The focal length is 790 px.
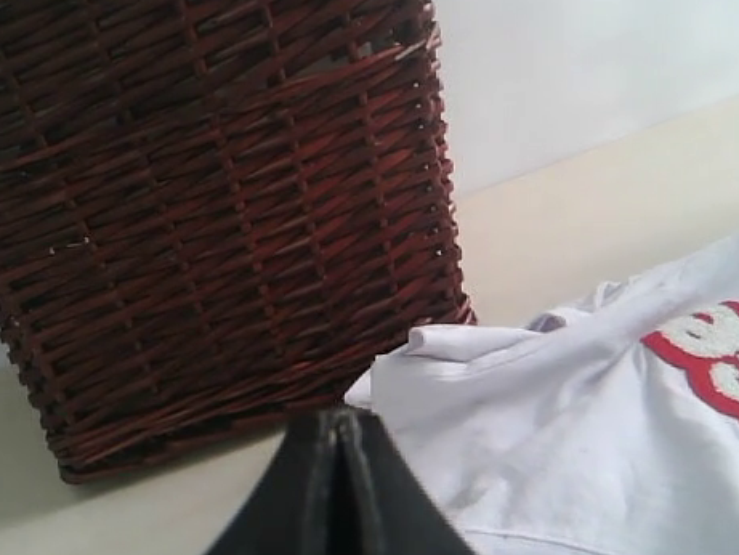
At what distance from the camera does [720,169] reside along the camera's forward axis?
656mm

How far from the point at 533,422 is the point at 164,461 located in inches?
9.32

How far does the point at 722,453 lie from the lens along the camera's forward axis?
0.341 m

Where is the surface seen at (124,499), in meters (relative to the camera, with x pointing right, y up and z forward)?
(-0.147, -0.133, 0.471)

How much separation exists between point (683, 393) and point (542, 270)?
0.701 ft

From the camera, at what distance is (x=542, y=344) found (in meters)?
0.400

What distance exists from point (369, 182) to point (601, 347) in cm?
15.1

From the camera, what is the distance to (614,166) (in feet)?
2.336

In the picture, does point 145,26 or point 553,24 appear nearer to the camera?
point 145,26

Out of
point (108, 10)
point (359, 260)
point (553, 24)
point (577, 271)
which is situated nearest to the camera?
point (108, 10)

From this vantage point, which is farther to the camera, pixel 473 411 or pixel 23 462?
pixel 23 462

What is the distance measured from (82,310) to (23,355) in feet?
0.141

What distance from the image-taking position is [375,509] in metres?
0.088

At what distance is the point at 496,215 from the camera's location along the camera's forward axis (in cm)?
68.3

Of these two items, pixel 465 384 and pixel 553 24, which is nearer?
pixel 465 384

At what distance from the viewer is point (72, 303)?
0.425 m

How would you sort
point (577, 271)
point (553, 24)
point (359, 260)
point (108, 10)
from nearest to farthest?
point (108, 10) → point (359, 260) → point (577, 271) → point (553, 24)

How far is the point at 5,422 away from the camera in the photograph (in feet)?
1.909

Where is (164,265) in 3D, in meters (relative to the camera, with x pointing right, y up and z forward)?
(-0.112, 0.007, 0.426)

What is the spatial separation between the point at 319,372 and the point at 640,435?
0.191 meters

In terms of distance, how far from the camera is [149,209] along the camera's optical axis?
1.349 ft

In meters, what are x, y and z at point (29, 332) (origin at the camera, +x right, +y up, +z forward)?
(-0.185, -0.030, 0.425)

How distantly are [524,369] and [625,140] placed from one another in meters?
0.437
